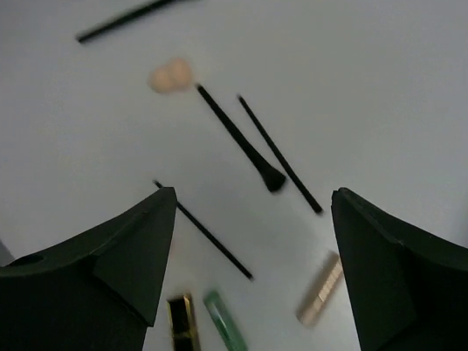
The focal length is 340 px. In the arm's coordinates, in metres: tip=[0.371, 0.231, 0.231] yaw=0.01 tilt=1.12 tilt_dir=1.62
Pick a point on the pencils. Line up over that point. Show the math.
Pencils: at (279, 154)
Going straight down, the gripper lands at: (275, 222)
Gap right in the image ≈ 0.007 m
Gap up in the image ≈ 0.078 m
Image right, in the arm's axes = (cos(yaw), sin(yaw)) = (cos(0.01), sin(0.01)) = (1.000, 0.010)
Image up, in the arm's axes = (-sin(yaw), cos(yaw)) = (-0.010, 1.000)
Move = gap right * image right + gap up * image up = 0.007 * (1.000, 0.010) + 0.078 * (-0.010, 1.000) = (0.006, 0.078) m
New position = tip + move = (0.371, 0.231) + (0.006, 0.078) = (0.377, 0.309) m
Distance to move = sqrt(0.006^2 + 0.078^2) = 0.078 m
Lined up before the move (within 0.02 m)? 0.078 >= 0.02, so no
